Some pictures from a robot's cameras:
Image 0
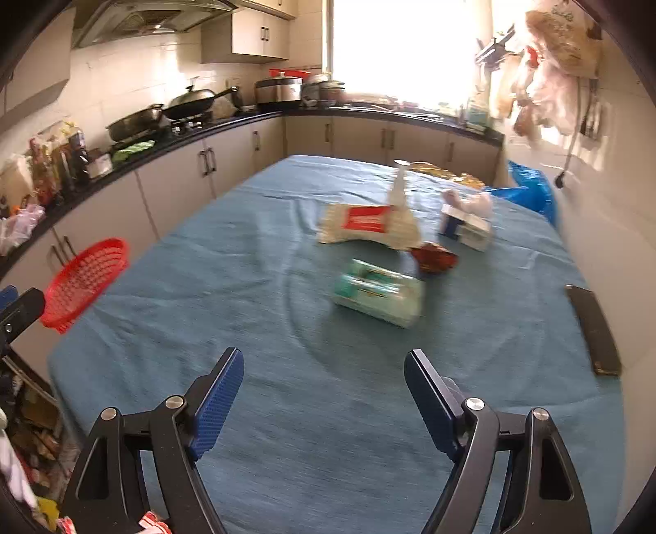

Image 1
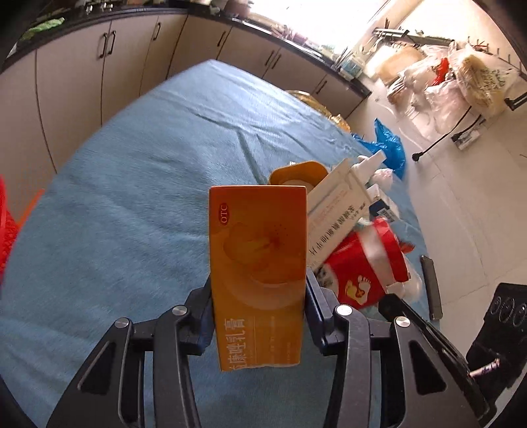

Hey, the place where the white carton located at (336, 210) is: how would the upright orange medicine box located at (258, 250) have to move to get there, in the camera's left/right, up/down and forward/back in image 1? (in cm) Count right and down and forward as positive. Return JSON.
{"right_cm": 6.2, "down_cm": -2.1, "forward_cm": 6.6}

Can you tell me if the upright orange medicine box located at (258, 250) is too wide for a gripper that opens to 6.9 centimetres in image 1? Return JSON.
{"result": false}

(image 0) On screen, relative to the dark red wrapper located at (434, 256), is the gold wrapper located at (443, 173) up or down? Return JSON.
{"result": "up"}

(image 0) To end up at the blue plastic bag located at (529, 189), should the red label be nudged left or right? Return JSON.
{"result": "right"}

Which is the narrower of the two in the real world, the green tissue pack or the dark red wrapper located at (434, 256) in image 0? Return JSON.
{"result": "dark red wrapper"}

